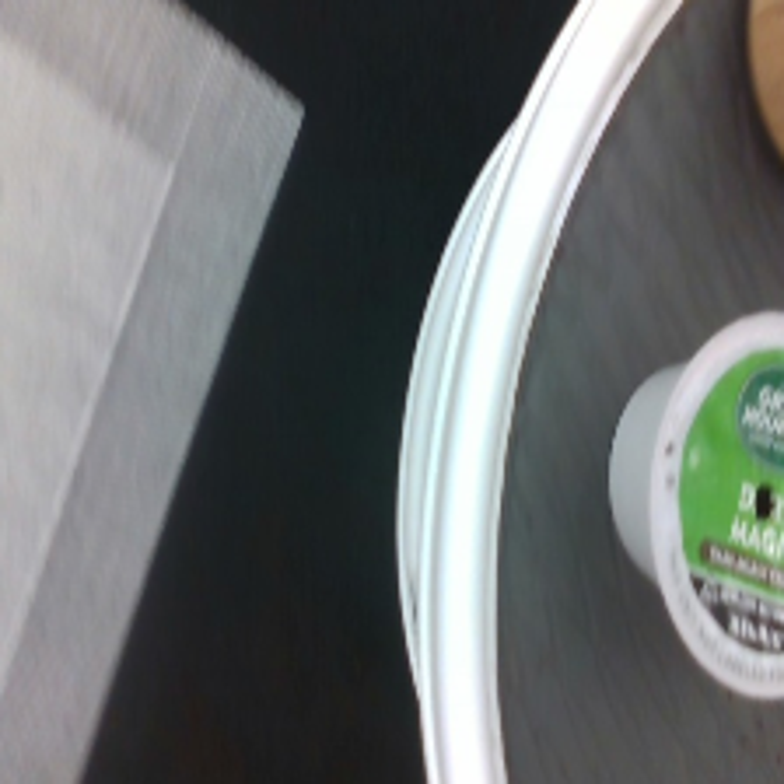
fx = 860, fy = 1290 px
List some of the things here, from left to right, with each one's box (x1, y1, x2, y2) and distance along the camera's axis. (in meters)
gray cloth placemat: [0, 0, 301, 784]; 0.385 m
round white-rimmed tray: [399, 0, 679, 784]; 0.214 m
gray cloth placemat: [497, 0, 784, 784]; 0.222 m

